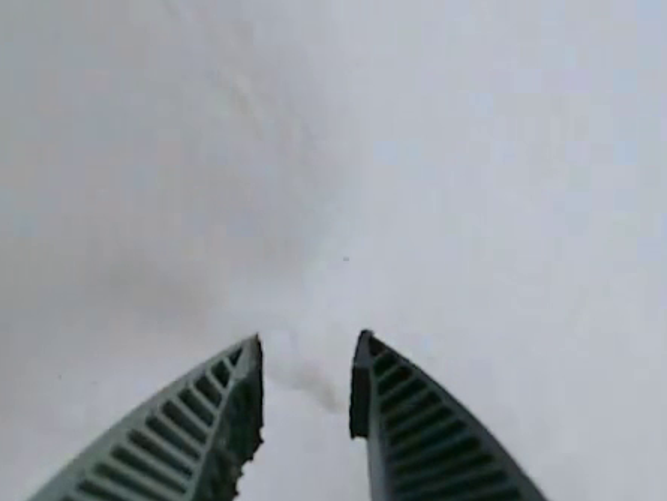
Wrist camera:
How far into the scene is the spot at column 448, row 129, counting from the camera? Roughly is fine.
Roughly 14 centimeters.
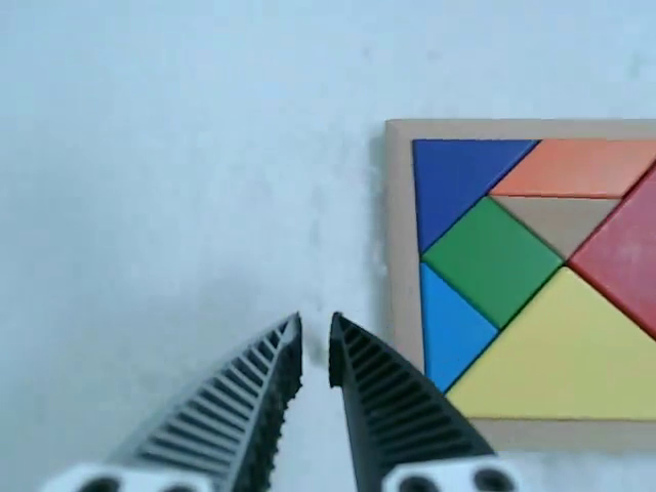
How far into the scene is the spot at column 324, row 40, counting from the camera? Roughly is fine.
Roughly 18 centimeters.
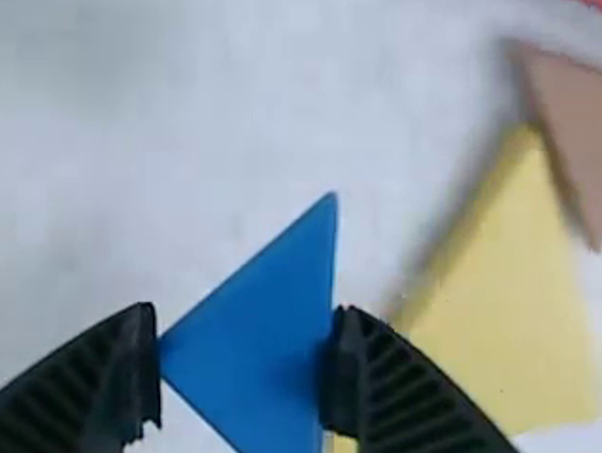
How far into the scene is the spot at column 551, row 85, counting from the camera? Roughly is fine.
Roughly 18 centimeters.
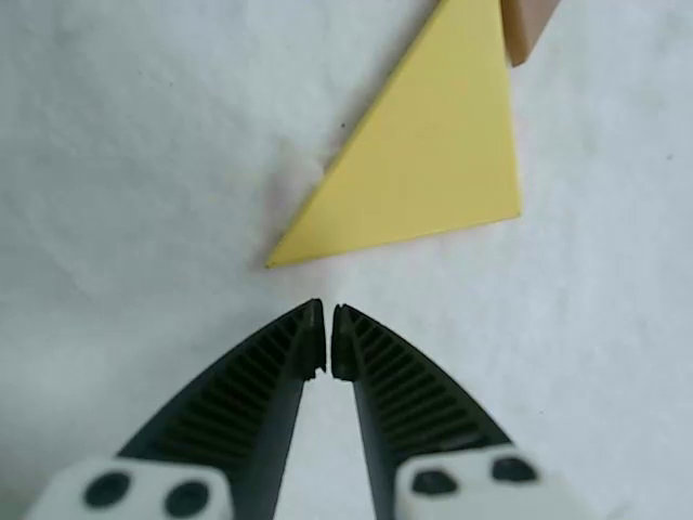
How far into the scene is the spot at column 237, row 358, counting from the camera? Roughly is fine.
Roughly 11 centimeters.
